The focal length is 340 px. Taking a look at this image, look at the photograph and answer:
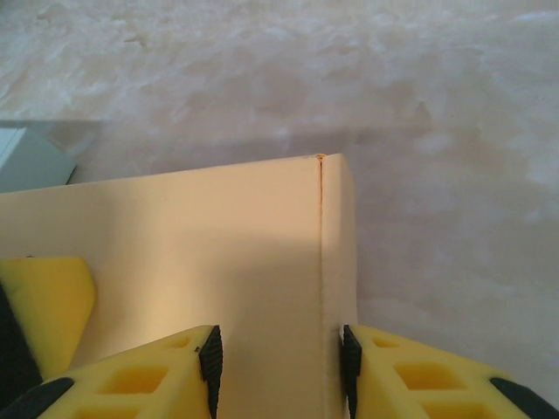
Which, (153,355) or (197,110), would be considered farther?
(197,110)

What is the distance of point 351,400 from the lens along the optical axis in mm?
83

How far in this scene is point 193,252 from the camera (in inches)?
4.22

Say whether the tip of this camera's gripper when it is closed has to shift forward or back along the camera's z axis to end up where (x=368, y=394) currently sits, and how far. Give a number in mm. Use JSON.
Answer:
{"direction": "back", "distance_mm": 26}

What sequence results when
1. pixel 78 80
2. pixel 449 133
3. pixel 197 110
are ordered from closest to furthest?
pixel 449 133 → pixel 197 110 → pixel 78 80

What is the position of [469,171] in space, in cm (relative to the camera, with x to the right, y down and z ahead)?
(8.8, -1.9, 15.8)

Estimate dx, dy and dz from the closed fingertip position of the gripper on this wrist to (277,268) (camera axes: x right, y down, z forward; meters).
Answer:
(-0.001, -0.019, 0.005)

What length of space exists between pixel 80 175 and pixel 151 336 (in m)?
0.177

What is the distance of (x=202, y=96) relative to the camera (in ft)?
0.769

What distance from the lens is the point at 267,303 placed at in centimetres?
9.7

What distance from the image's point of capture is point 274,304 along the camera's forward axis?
9.7 centimetres

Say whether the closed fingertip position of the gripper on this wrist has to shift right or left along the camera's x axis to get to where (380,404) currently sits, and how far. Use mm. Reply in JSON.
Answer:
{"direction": "right", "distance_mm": 17}

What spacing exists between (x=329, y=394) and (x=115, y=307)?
0.072 meters

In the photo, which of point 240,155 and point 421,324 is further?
point 240,155

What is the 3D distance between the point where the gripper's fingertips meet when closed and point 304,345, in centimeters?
0.6

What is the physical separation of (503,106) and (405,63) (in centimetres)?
5.8

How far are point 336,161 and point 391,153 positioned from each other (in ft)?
0.272

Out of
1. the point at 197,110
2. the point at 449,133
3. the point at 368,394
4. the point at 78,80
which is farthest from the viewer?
the point at 78,80

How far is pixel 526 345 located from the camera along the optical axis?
12.5 cm

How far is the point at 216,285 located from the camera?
0.103 metres

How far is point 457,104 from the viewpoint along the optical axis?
0.572 ft

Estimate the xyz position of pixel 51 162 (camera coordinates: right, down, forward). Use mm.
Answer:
(-150, -33, 223)

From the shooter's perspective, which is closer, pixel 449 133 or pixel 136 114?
pixel 449 133

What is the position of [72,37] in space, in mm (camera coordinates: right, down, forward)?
(-198, -167, 324)

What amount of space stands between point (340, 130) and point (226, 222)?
4.25 inches

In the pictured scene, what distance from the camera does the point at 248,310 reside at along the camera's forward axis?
0.322ft
